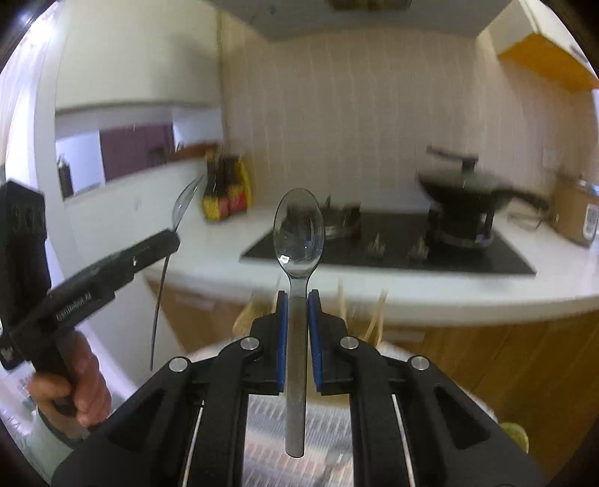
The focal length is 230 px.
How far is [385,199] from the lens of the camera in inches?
33.75

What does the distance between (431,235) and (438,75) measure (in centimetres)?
63.9

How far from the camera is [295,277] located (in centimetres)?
13.6

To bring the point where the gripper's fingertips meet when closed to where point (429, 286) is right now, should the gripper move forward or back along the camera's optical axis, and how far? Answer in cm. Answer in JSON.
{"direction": "forward", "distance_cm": 23.2}

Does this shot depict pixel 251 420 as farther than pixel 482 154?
No

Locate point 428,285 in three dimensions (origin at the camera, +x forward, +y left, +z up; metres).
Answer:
(0.366, -0.234, -0.076)

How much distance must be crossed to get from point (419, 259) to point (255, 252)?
379mm

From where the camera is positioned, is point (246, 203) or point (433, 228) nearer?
point (433, 228)

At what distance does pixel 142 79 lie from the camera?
477 millimetres

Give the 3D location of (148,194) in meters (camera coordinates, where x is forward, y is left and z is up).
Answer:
(0.610, 0.478, 0.157)

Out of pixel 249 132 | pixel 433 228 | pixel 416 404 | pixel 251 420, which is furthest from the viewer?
pixel 249 132

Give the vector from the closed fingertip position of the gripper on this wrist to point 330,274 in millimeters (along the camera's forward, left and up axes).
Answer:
(309, -60, -23)

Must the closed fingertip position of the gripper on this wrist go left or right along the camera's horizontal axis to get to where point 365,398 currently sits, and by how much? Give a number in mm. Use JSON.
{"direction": "right", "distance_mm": 18}

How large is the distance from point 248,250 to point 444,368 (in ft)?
1.837

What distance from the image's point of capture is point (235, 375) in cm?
6.3

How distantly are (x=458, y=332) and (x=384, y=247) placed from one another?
0.850 ft

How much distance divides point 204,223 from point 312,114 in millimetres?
609

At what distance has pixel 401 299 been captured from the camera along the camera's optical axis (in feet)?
1.136

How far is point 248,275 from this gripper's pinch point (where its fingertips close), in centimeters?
35.5

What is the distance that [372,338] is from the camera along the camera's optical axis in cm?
24.9

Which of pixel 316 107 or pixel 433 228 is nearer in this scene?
pixel 433 228

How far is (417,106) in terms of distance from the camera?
66.4 centimetres

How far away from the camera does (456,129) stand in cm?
64.3

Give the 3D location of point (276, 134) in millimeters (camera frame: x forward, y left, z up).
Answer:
(891, 95, 458)

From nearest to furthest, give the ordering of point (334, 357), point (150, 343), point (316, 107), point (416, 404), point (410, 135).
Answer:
point (416, 404) → point (334, 357) → point (150, 343) → point (410, 135) → point (316, 107)

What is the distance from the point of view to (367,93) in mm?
707

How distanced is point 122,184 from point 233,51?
31.19 inches
